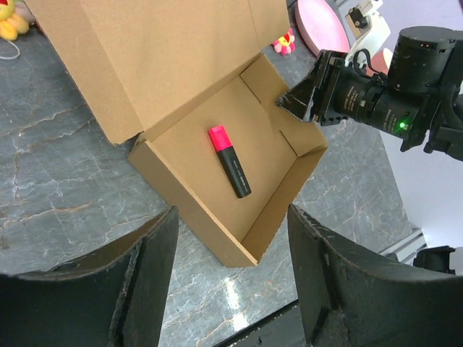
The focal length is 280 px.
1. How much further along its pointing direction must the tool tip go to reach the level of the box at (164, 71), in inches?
7.2 inches.
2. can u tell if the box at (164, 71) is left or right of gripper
Left.
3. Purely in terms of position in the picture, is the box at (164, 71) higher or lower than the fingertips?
Higher.
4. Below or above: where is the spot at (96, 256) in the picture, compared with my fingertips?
Below.
